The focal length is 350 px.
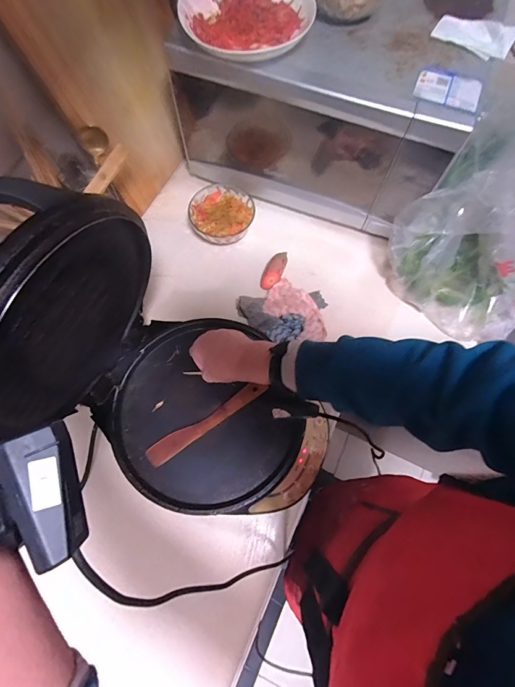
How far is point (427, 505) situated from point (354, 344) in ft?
0.552

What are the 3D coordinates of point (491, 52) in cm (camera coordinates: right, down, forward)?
(32.6, -40.4, 48.7)

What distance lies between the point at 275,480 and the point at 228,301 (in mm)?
338

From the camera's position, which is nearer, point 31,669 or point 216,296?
point 31,669

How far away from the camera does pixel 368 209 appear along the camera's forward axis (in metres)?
0.637

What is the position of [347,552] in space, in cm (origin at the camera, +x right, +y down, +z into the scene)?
(10.7, 24.7, 41.6)

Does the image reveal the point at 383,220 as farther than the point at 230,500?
Yes

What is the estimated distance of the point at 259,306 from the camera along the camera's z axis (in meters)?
0.608

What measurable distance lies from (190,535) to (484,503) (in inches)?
16.65

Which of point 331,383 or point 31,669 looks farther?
point 331,383

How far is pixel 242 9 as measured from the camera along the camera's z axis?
18.84 inches

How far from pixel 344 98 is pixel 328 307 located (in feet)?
1.055

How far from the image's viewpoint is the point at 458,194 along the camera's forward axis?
20.24 inches

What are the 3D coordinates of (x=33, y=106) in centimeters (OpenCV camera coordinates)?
(-32.0, -33.8, 49.9)

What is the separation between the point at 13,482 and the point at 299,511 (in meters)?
0.438

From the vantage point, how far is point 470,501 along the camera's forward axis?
0.252 m

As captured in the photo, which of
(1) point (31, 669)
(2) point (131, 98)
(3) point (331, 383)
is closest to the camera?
(1) point (31, 669)

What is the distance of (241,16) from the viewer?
47.9 cm

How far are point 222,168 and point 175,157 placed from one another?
0.127m

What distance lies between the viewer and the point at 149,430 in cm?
51.5

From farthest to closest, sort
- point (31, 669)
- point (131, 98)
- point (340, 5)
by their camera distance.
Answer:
point (131, 98) → point (340, 5) → point (31, 669)

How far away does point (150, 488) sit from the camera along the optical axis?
1.591ft

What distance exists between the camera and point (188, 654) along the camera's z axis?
466mm
